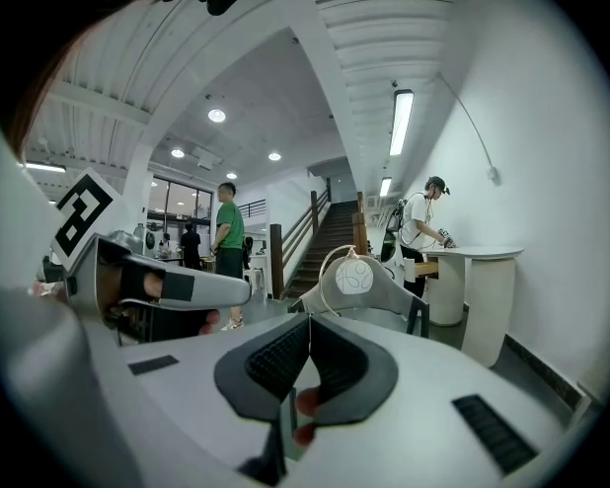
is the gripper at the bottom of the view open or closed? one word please closed
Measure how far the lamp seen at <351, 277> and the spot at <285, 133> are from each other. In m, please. 5.35 m
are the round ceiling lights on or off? they're on
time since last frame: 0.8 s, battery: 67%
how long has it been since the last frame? 0.8 seconds
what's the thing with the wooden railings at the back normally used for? going up and down between floors
